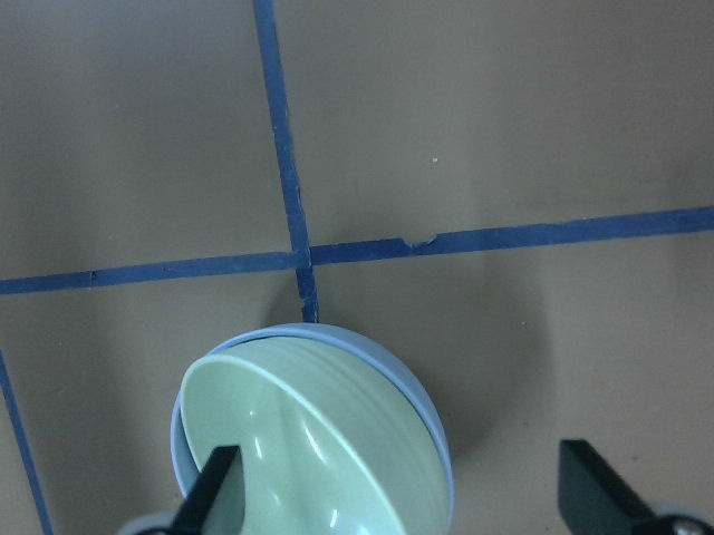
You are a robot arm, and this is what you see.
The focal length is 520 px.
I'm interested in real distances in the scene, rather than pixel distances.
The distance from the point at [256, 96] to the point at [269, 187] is 4.5 centimeters.
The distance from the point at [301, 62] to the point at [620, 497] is 21.8 centimeters.
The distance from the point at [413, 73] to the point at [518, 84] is 4.6 centimeters.
